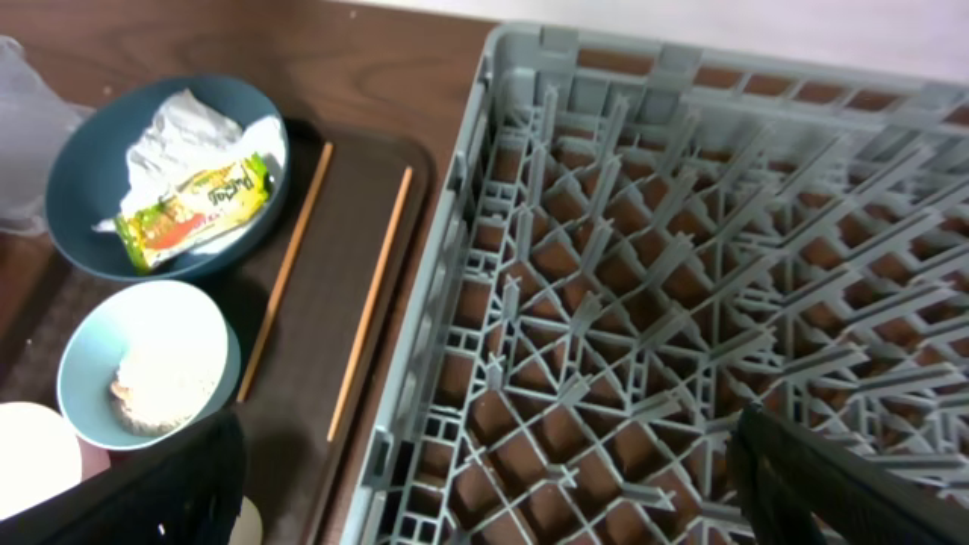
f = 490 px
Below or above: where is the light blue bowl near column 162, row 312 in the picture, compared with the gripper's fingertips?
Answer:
Above.
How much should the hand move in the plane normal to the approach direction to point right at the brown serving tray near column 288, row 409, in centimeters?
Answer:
14.8 centimeters to the left and 18.1 centimeters down.
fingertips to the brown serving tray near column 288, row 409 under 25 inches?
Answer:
Yes.
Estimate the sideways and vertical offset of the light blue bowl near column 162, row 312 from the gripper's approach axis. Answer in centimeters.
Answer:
24.7 centimeters to the left and 11.5 centimeters down.
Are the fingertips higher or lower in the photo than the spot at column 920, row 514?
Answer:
Higher.
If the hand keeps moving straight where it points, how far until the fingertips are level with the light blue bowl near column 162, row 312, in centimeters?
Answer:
25.6 centimeters.
